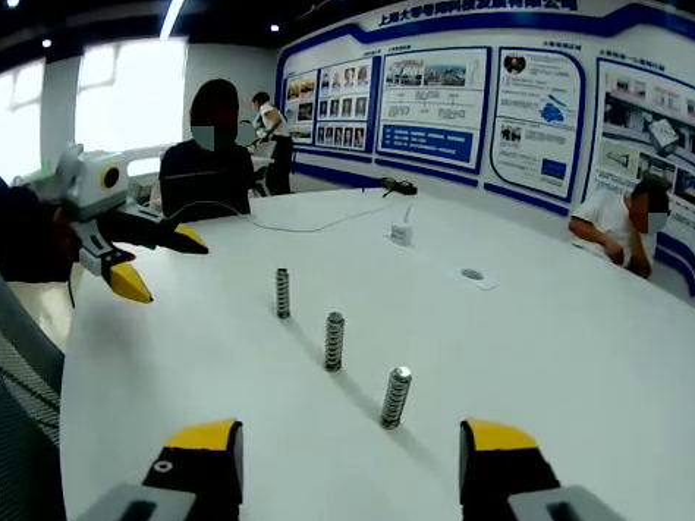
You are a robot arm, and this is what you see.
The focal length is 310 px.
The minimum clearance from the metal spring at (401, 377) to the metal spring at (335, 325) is 68mm.
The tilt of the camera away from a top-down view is 67 deg.
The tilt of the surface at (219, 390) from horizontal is 0 deg.
